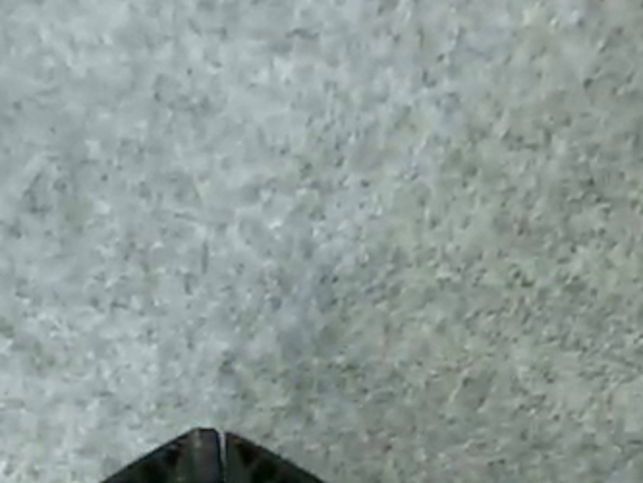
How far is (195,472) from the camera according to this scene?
0.116 metres

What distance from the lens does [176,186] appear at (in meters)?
0.126

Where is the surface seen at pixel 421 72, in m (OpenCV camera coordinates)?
(0.014, -0.024, 0.131)

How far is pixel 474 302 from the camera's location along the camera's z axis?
13.6 centimetres

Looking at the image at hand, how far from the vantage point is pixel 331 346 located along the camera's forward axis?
132mm

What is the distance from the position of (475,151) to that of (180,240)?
4.6 cm

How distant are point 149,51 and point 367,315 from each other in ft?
0.163

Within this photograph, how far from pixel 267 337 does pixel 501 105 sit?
0.048m

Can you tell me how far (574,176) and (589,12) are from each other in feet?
0.077

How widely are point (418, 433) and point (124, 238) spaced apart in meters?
0.054

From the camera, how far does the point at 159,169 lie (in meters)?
0.125

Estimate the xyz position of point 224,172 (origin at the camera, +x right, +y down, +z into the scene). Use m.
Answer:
(-0.014, -0.010, 0.127)

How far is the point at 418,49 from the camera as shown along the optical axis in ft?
0.428

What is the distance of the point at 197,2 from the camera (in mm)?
124

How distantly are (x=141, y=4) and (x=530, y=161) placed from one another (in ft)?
0.200

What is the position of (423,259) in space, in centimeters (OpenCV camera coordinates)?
(1.5, 0.3, 13.4)

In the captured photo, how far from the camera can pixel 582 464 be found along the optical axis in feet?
0.466

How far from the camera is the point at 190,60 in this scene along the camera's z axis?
0.124 meters
